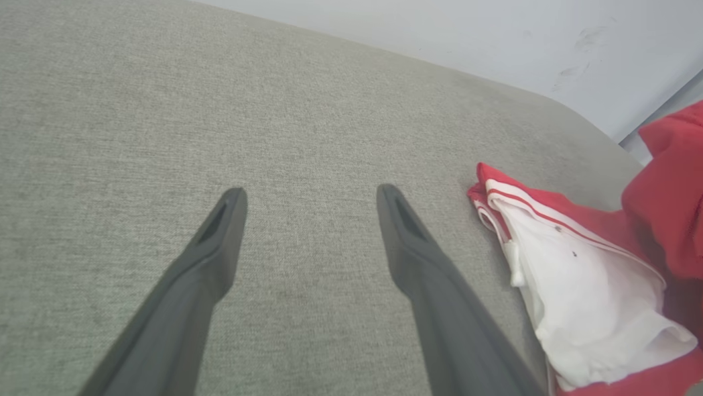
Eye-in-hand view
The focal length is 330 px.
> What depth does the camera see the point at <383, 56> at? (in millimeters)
431 millimeters
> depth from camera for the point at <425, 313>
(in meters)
0.073 meters
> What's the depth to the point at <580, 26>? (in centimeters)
76.0 centimeters
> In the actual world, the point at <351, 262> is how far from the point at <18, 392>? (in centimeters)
14.8 centimeters
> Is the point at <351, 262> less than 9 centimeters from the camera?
nope
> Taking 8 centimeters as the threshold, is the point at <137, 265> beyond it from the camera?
yep
